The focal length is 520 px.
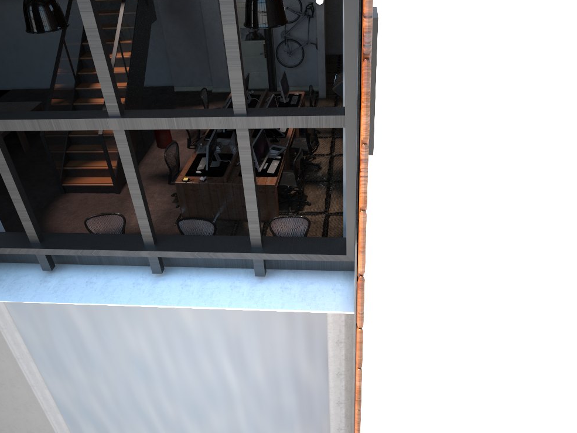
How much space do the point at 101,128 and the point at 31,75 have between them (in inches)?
580

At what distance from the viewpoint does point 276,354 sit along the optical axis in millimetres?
3907

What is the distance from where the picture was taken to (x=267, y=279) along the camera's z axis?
303 cm

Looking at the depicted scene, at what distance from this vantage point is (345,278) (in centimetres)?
300

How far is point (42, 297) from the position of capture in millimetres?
3025

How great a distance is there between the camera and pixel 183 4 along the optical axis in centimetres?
1320

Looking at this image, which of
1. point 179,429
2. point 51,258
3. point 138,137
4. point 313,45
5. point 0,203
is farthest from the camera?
point 313,45

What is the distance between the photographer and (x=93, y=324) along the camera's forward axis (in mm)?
3941

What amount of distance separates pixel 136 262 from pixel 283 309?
1.01m

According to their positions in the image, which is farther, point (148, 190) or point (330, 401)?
point (148, 190)

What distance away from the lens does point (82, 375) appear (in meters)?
4.33

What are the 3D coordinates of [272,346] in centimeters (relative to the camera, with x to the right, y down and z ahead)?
(-12, 97, 386)

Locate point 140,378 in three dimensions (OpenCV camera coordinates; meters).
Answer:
(-1.21, 1.33, 4.26)

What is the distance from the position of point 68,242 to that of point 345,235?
1649 millimetres

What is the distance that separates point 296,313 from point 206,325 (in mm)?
687

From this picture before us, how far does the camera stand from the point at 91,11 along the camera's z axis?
2.24m

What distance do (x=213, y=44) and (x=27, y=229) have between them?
1149 cm

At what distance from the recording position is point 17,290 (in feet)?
10.2

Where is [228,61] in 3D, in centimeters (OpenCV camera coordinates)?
(-26, -69, 230)

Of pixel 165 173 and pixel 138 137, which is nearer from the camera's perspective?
pixel 165 173

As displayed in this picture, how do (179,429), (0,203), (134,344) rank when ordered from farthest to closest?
1. (0,203)
2. (179,429)
3. (134,344)

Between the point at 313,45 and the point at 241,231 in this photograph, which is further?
the point at 313,45

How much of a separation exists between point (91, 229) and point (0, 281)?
4624 mm
